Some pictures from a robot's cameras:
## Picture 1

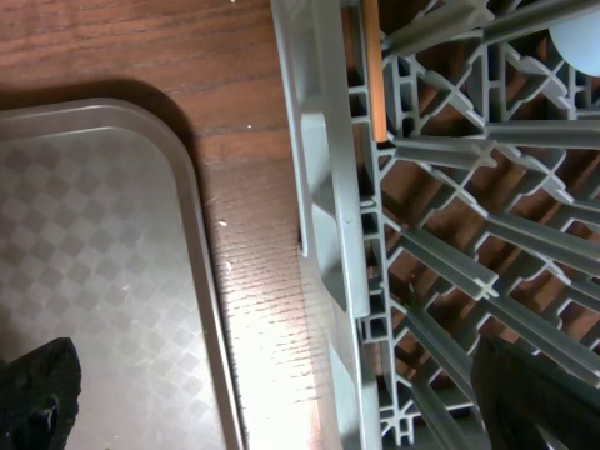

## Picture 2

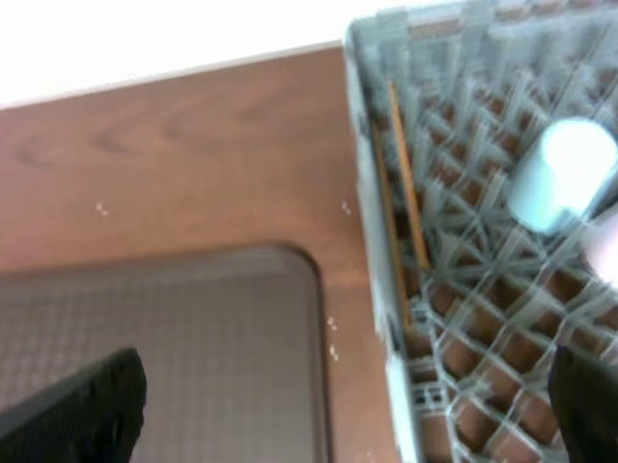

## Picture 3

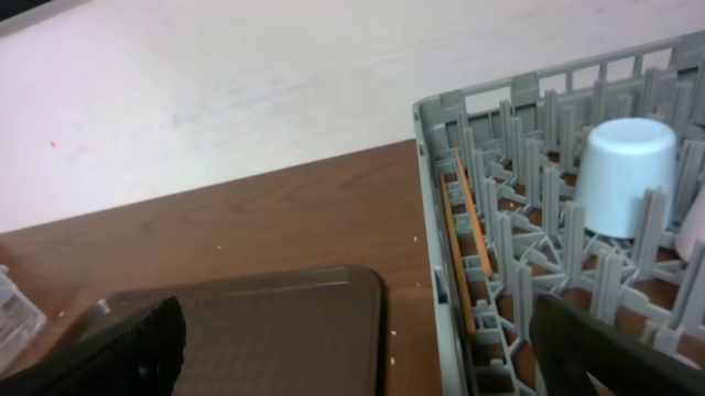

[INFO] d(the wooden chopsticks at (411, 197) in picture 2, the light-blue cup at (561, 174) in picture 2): 14.3 cm
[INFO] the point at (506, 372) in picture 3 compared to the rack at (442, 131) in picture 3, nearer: The point at (506, 372) in picture 3
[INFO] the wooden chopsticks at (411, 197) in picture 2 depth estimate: 41.9 cm
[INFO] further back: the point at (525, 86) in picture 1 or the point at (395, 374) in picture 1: The point at (395, 374) in picture 1
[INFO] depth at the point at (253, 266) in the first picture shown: 25.2 cm
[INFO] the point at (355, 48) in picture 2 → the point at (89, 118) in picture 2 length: 36.9 cm
